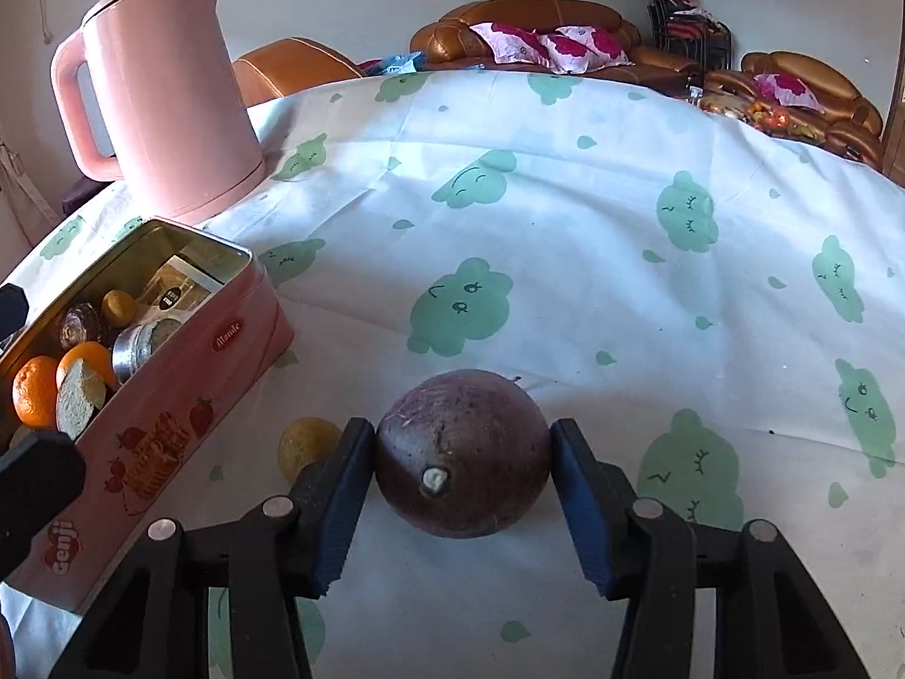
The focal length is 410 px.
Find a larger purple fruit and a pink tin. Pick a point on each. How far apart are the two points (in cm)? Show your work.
Larger purple fruit: at (463, 447), depth ≈ 9.6 cm
Pink tin: at (158, 417), depth ≈ 12.7 cm
Gap in the image plane ≈ 12.0 cm
Depth gap = 12.7 - 9.6 = 3.1 cm
Distance = sqrt(gap in the image plane^2 + depth gap^2) = sqrt(12.0^2 + 3.1^2) = 12.4 cm
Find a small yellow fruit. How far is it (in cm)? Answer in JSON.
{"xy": [311, 438], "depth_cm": 12.4}
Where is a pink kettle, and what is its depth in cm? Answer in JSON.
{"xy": [144, 100], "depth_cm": 21.5}
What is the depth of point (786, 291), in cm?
18.5
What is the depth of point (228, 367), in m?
0.155
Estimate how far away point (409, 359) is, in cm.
17.3
